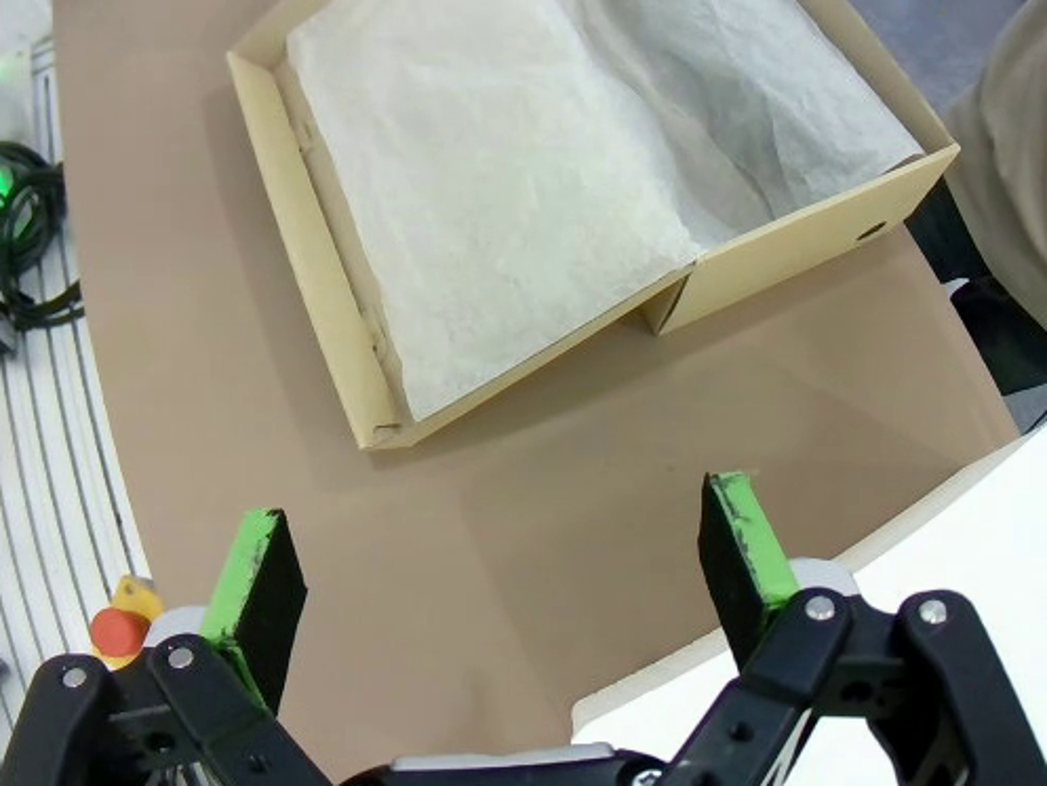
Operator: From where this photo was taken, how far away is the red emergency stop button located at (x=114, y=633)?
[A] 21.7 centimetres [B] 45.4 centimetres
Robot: B
